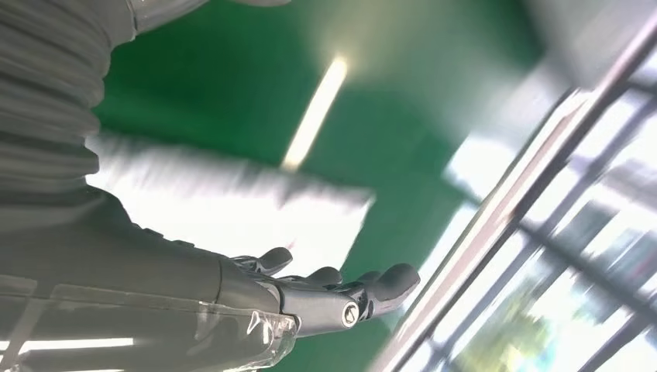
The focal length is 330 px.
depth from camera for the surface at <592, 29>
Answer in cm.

around 44.7 cm

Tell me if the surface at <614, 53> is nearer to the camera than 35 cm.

nope

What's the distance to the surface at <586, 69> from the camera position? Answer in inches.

around 20.0 in

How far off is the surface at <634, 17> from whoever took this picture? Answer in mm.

around 476 mm

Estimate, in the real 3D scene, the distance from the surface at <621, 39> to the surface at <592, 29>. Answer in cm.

around 10.1 cm

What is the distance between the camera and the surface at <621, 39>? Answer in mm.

around 499 mm

